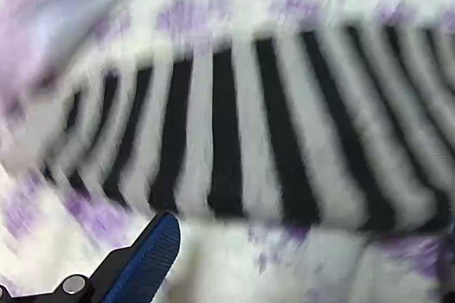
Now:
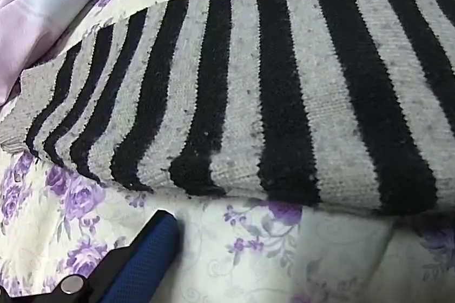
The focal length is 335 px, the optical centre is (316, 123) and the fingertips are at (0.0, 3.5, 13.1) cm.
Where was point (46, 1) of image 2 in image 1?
[50, 36]
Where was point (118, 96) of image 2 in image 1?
[139, 136]
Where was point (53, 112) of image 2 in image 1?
[68, 143]
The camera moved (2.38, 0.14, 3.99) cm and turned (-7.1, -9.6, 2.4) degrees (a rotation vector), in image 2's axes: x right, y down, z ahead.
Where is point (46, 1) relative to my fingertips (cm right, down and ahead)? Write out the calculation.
In image 1: (50, 36)
Lens distortion: too large to triangulate
Depth by eye ≈ 17.6 cm
Right of the camera ≈ -20.3 cm
Down from the camera ≈ -9.1 cm
From the fingertips = (right, down, depth) − fingertips = (-20.3, -9.1, 17.6) − (0.0, 3.5, 13.1) = (-20.3, -12.6, 4.5) cm
Between the fingers? no
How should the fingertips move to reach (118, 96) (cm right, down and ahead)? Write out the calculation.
In image 1: (139, 136)
Lens distortion: too large to triangulate
Depth by eye ≈ 13.3 cm
Right of the camera ≈ -9.1 cm
Down from the camera ≈ -1.3 cm
From the fingertips = (right, down, depth) − fingertips = (-9.1, -1.3, 13.3) − (0.0, 3.5, 13.1) = (-9.1, -4.8, 0.2) cm
Between the fingers? no
